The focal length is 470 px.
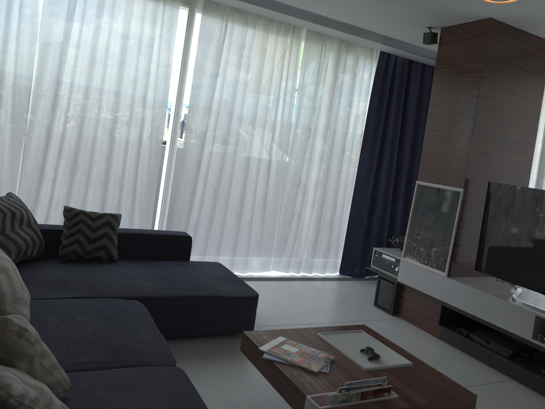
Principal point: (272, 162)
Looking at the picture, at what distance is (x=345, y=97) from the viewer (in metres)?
5.15

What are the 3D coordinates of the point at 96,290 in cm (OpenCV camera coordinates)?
(-104, 76, 278)

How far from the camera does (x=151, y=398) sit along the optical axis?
1744 millimetres

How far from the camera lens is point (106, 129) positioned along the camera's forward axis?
13.4 ft

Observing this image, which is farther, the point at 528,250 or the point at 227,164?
the point at 227,164

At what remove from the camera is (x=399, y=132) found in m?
5.56

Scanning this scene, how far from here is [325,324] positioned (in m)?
3.67

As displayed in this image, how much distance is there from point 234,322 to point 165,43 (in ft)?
8.25

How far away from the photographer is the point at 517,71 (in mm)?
3842

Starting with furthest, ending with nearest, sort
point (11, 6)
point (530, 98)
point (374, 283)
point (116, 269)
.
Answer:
point (374, 283) → point (530, 98) → point (11, 6) → point (116, 269)

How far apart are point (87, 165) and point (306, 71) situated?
2.33 meters

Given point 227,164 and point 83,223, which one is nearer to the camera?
point 83,223

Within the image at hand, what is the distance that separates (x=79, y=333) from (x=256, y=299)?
1.31 m

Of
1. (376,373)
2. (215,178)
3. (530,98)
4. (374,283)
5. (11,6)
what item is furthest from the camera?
(374,283)

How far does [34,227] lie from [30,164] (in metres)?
0.92

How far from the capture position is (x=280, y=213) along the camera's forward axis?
488cm

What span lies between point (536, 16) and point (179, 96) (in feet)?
9.89

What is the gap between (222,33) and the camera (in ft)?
14.4

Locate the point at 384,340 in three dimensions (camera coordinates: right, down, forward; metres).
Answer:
(0.61, 0.98, 2.59)

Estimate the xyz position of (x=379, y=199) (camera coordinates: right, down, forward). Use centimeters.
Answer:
(123, 43, 543)

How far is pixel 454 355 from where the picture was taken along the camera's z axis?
3431mm

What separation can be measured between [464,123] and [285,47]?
74.2 inches

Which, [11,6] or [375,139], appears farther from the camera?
[375,139]
